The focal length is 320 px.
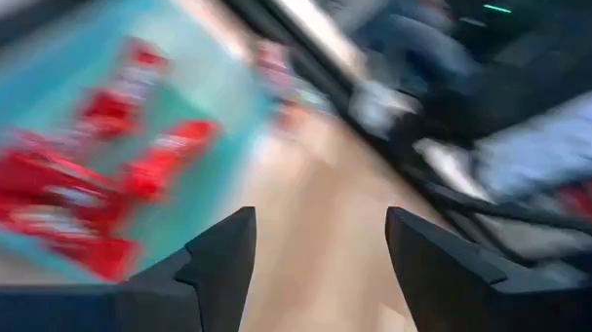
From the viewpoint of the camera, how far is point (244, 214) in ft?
0.320

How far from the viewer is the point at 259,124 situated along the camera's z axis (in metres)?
0.334

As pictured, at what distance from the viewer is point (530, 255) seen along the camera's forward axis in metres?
0.565

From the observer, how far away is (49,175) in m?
0.165

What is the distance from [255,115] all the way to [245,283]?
26.1 centimetres

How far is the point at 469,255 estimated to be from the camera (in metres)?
0.070

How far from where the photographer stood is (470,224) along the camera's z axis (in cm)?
56.3

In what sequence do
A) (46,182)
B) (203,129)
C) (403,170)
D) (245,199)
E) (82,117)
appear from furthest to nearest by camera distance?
(403,170) → (245,199) → (203,129) → (82,117) → (46,182)

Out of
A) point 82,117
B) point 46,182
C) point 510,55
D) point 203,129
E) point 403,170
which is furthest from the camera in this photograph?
point 403,170

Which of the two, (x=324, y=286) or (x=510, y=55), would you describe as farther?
(x=510, y=55)

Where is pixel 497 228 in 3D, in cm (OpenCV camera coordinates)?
(39.1, 12.1, 60.4)

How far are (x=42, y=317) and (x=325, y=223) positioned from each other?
31.9 centimetres

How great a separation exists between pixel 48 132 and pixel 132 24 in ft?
0.463

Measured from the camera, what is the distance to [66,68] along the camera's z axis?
22.0 centimetres

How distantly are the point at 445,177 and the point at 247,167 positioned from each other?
388 millimetres

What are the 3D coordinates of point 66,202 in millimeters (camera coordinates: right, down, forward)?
(-125, 20, 170)

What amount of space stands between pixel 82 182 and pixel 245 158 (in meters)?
0.150

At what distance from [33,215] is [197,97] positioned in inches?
6.38

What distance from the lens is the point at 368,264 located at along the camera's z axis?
14.41 inches

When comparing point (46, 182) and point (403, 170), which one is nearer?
point (46, 182)

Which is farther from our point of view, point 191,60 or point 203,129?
point 191,60

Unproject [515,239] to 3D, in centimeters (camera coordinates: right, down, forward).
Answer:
(41.1, 13.7, 58.3)

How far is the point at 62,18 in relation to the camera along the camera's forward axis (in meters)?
0.231
